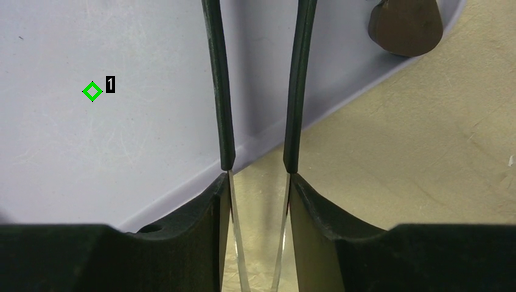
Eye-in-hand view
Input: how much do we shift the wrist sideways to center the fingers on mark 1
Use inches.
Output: In the left-right direction, mark 1 is displaced from the claw by 3.7 inches to the left.
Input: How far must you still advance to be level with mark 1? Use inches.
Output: The forward offset of mark 1 from the gripper's fingertips along the tool axis is 1.3 inches.
